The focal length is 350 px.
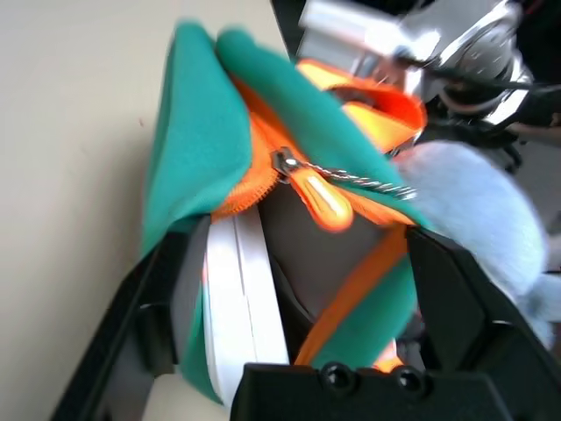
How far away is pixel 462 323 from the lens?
87mm

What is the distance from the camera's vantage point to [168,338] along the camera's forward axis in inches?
3.16

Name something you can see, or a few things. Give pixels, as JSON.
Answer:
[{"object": "pencil case", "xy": [197, 145]}]

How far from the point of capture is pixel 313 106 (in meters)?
0.129

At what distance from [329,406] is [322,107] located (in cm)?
10.2

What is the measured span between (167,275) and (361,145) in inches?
3.24

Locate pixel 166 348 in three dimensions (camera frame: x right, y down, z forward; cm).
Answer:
(-2.7, 3.2, 8.1)

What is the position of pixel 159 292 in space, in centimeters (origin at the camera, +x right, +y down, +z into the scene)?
(-2.8, 1.8, 7.9)

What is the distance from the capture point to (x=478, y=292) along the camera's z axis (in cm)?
8.4

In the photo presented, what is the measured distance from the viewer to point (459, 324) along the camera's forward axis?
0.088 meters

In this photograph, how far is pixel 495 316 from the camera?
7.7 cm

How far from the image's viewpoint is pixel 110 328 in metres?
0.069

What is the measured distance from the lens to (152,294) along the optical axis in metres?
0.078

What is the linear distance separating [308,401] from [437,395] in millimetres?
22
